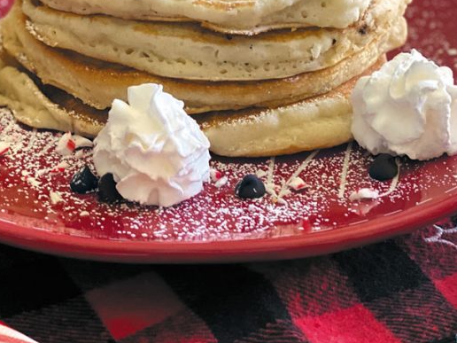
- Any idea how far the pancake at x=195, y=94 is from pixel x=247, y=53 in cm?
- 2.5cm
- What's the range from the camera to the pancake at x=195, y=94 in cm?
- 57.2cm
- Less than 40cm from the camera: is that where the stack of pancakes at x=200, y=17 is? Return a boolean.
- false
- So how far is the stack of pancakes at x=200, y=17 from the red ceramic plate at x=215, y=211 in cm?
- 6.8cm
